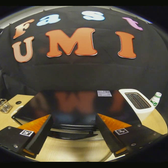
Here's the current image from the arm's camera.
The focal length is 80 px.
Operator: Give me the depth of the toaster oven at pixel column 71, row 107.
a) 384 millimetres
b) 238 millimetres
Robot: b
Operator: Which of the pale bar at pixel column 74, row 131 and the point at column 66, row 106 is the camera farther from?
a) the pale bar at pixel column 74, row 131
b) the point at column 66, row 106
Robot: b
Operator: the point at column 114, row 62 vs the point at column 49, row 113, which is further away
a) the point at column 114, row 62
b) the point at column 49, row 113
Robot: a
Operator: Work out how far the pale bar at pixel column 74, row 131 is from the toaster oven at pixel column 71, row 107.
a) 349 millimetres
b) 93 millimetres
c) 180 millimetres
Robot: b
Operator: Is the gap between the camera and the point at column 67, row 88 smaller than 500 millimetres?
a) No
b) Yes
Robot: a
Operator: I need the actual distance from the point at column 123, row 125 to the point at column 67, row 88, not the on-screen one.
a) 889 millimetres
b) 585 millimetres
Robot: b
Operator: Depth difference? the point at column 37, row 106 vs. the point at column 123, row 125.
a) 131 millimetres
b) 1076 millimetres
c) 264 millimetres
d) 533 millimetres
Robot: a
Operator: camera to the point at column 93, row 48 distance pls
a) 708 millimetres
b) 1466 millimetres
c) 1018 millimetres
d) 492 millimetres
Robot: d
